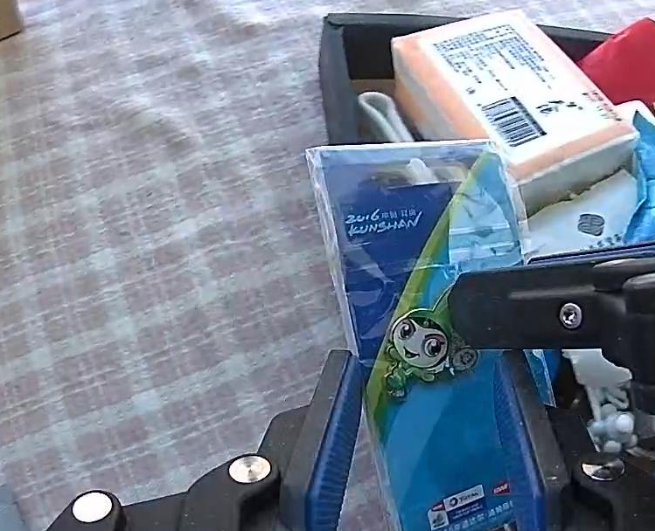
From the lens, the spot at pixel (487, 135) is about 0.227 metres away.
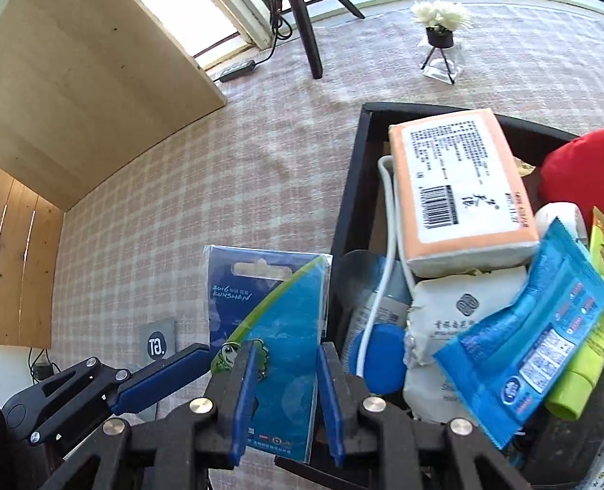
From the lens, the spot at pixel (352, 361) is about 0.193 metres away.
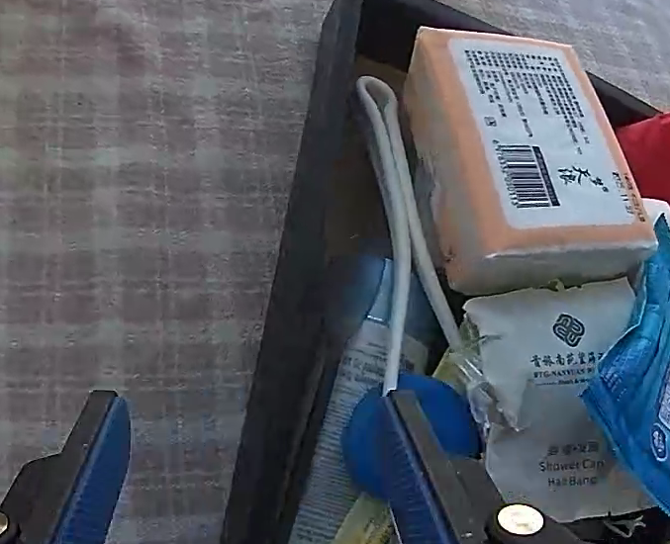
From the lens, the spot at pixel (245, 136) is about 0.278 metres away.
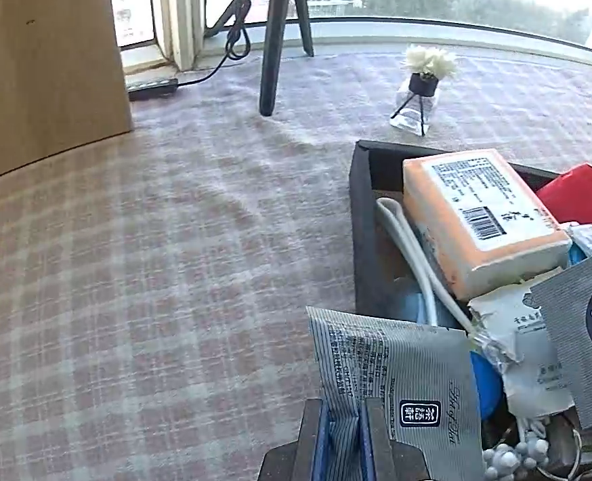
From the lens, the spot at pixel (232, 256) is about 0.319 metres away.
